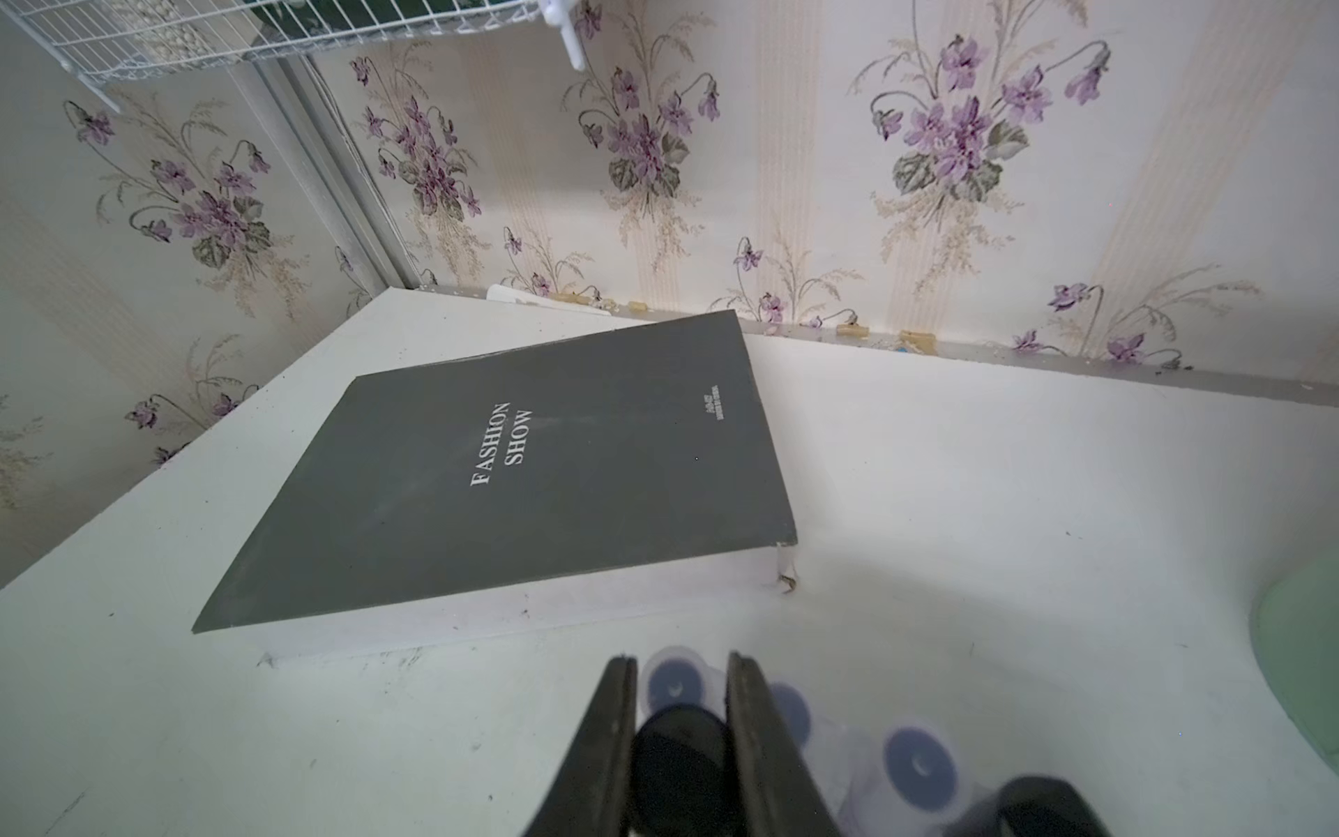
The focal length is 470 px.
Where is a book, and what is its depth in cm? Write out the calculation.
Pixel: (551, 483)
Edges: (248, 537), (772, 446)
Span in pixels = √((772 − 248)² + (537 − 446)²) = 532 px
Physical span ≈ 26.8 cm
Depth = focal length × physical span ÷ span in pixels = 470 × 26.8 ÷ 532 = 23.7 cm
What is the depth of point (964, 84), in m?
0.268
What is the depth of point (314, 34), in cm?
18.5
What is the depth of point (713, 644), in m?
0.213
